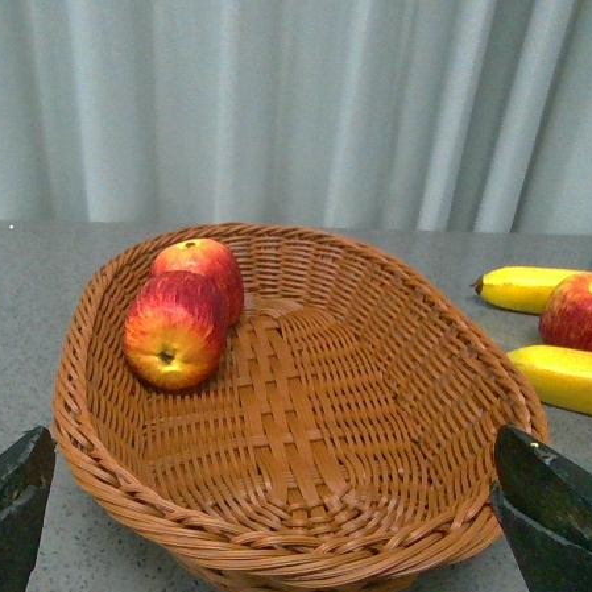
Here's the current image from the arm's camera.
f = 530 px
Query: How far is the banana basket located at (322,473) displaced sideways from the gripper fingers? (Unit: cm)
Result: 4.8 centimetres to the right, roughly.
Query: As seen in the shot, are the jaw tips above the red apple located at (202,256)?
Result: No.
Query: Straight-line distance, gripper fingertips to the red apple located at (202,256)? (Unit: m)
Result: The gap is 0.280 metres.
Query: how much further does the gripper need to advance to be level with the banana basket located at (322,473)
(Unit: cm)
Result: Roughly 12.9 centimetres.
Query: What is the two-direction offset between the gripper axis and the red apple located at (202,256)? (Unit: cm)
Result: Shift 2.0 centimetres to the left and 7.5 centimetres down.
